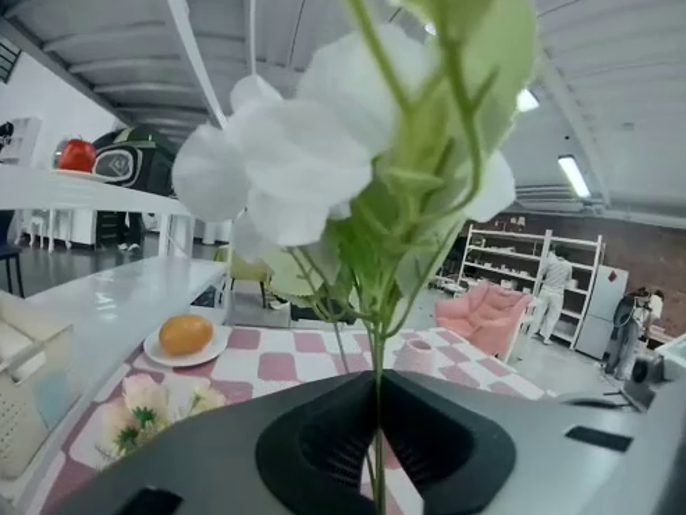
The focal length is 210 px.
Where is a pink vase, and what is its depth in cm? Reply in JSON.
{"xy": [415, 357], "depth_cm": 23.9}
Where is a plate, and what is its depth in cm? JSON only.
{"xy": [217, 344], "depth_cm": 31.9}
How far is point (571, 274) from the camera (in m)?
3.055
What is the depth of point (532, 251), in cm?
382.5
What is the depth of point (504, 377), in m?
0.412
